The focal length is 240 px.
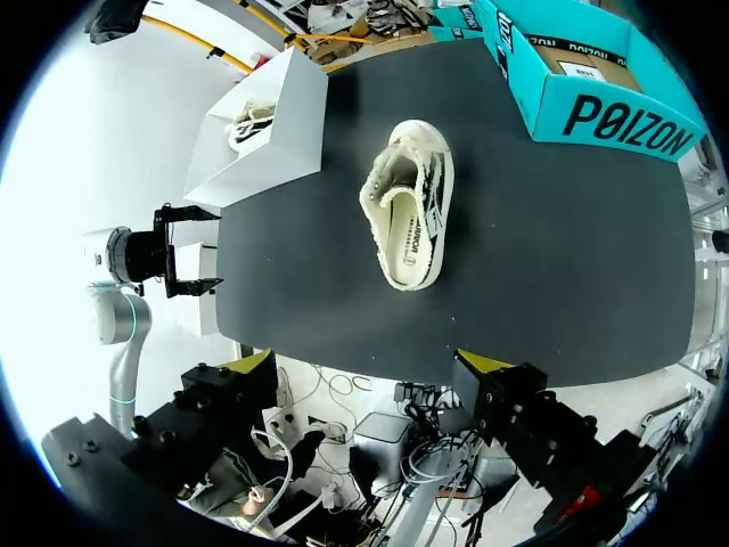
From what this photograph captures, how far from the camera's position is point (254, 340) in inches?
20.41

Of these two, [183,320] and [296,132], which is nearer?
[296,132]

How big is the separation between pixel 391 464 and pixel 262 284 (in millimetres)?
930

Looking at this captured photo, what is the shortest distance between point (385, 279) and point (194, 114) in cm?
174.9

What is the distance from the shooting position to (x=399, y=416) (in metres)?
1.009

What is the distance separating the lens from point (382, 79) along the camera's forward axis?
1.272ft

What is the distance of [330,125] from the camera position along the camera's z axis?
438 millimetres

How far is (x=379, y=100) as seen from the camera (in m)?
0.389

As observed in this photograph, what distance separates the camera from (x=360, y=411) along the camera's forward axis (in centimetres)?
121.9

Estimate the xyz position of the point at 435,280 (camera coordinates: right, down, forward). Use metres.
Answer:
(0.101, 0.014, 0.339)

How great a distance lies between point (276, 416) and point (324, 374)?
69.8cm

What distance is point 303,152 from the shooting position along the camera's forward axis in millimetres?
394

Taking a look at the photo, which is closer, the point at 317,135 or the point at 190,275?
the point at 317,135

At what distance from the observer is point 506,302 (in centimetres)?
29.2

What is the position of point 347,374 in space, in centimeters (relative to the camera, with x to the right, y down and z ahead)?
(-10.1, 57.7, 125.8)

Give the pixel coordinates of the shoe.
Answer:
(410, 204)

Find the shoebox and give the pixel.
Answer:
(268, 158)

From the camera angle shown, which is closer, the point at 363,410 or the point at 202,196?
the point at 202,196

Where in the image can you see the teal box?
(592,81)

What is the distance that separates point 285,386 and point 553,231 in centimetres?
170.9
